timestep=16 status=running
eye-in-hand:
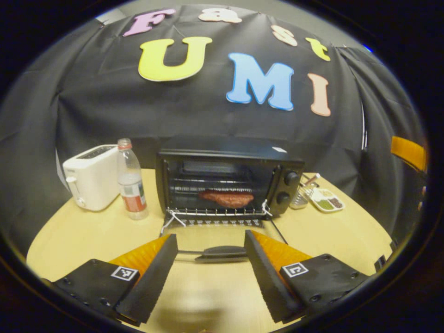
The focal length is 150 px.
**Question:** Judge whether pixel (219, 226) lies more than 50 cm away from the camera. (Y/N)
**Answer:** N

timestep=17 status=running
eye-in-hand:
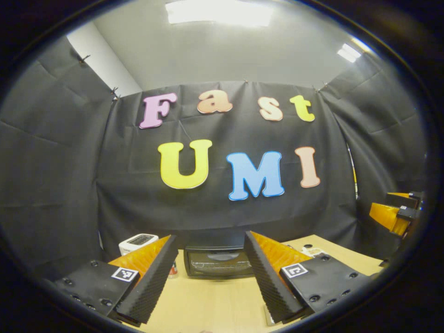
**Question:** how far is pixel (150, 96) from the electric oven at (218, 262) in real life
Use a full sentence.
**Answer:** The electric oven at (218, 262) and pixel (150, 96) sit about 142.4 cm from each other.

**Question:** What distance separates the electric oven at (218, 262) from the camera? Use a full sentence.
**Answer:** The camera's distance to the electric oven at (218, 262) comes out to 46.9 cm.

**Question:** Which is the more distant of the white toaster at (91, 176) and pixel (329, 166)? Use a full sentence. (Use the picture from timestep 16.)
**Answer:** Comparing pixel (329, 166) and the white toaster at (91, 176), the more distant object is pixel (329, 166).

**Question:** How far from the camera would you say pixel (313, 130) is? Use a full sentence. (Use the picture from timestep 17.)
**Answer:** The camera's distance to pixel (313, 130) comes out to 102.2 cm.

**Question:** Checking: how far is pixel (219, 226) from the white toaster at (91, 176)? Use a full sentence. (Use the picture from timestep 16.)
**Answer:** The distance separating pixel (219, 226) and the white toaster at (91, 176) is roughly 37.6 cm.

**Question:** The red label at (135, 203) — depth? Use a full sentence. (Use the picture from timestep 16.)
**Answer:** Measured from the camera, the red label at (135, 203) is 31.2 cm away.

